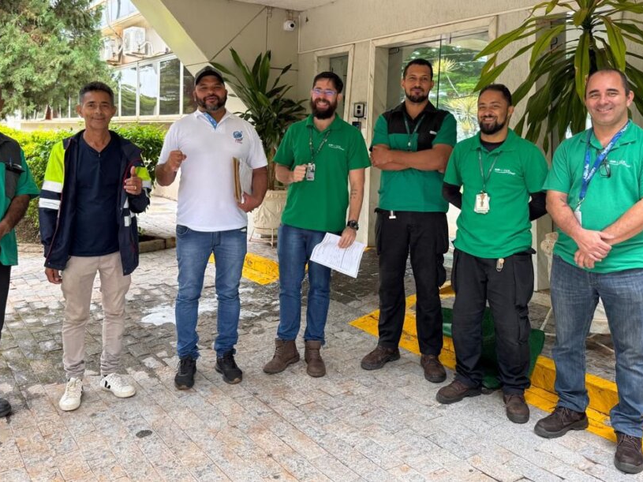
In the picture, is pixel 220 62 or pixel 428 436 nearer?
pixel 428 436

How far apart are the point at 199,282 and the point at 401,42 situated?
4.33m

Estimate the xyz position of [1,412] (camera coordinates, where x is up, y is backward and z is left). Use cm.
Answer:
(-100, -340, 185)

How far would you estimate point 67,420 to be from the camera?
11.2ft

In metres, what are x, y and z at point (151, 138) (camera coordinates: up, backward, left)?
(1.47, -8.50, 2.43)

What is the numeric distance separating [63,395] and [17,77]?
8173mm

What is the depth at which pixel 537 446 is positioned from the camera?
3.26m

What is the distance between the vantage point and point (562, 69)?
13.6 feet

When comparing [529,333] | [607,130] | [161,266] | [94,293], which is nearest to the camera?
[607,130]

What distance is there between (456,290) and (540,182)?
0.80m

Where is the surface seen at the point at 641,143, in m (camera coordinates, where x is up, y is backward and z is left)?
(0.47, -2.98, -1.54)

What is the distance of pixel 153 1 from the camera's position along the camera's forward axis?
23.5 ft

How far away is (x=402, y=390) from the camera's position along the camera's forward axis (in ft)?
12.9

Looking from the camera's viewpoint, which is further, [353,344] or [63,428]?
[353,344]

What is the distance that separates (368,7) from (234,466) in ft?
19.2

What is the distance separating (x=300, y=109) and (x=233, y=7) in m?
1.56

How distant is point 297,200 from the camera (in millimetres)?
4009

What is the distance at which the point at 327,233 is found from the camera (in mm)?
3971

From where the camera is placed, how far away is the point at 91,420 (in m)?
3.42

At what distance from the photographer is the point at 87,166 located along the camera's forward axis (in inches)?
134

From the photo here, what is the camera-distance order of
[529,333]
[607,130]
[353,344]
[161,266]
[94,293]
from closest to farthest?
[607,130], [529,333], [353,344], [94,293], [161,266]

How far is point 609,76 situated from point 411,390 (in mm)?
2160

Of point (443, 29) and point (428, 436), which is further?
point (443, 29)
